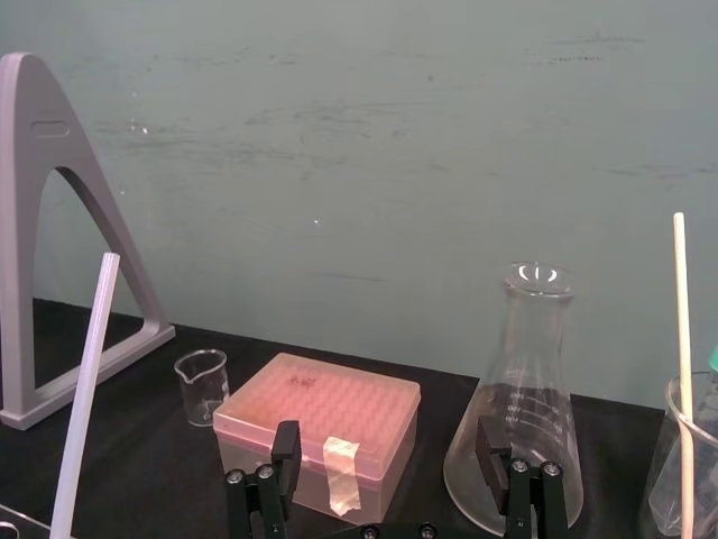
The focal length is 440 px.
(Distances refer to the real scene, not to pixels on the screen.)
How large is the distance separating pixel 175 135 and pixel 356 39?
1.139 feet

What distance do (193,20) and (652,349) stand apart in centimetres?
80.7

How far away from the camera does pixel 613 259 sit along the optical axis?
57.4cm

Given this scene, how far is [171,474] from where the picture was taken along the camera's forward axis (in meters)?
0.305

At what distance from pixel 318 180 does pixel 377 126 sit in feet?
0.405

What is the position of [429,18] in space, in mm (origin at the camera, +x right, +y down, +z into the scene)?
(82, -321, 545)

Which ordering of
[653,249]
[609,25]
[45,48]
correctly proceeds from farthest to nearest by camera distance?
[45,48], [653,249], [609,25]

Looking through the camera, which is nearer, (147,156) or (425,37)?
(425,37)

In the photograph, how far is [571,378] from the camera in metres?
0.648

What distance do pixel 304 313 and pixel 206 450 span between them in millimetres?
451

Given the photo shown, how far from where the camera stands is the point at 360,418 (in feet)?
0.917

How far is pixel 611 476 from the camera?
29.9 centimetres

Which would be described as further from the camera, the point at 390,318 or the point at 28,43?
the point at 28,43

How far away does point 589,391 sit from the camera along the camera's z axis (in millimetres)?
646

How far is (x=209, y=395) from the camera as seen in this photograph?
13.29 inches

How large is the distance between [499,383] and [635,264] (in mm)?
431

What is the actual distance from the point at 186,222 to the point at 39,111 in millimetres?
471

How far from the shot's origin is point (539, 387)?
23.7 centimetres

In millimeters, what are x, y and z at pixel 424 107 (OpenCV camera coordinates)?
(81, -225, 585)

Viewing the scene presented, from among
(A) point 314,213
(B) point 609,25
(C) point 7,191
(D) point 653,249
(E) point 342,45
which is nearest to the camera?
(C) point 7,191

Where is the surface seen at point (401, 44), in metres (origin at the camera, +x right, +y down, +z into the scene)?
(0.049, -0.300, 0.567)

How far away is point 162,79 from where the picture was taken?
0.703 meters

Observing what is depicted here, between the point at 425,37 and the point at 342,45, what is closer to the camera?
the point at 425,37
